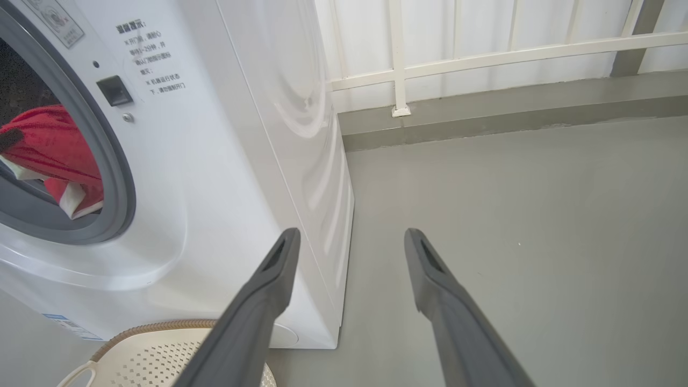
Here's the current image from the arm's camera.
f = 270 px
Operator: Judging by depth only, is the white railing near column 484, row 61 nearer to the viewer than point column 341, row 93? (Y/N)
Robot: Y
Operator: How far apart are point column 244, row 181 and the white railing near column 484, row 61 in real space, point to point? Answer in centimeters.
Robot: 111.2
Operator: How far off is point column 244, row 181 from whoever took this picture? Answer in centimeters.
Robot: 24.0
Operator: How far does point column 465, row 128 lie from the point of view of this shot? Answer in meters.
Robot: 0.998
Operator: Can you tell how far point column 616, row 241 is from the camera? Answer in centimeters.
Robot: 53.9
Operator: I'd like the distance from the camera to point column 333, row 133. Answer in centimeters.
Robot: 59.1
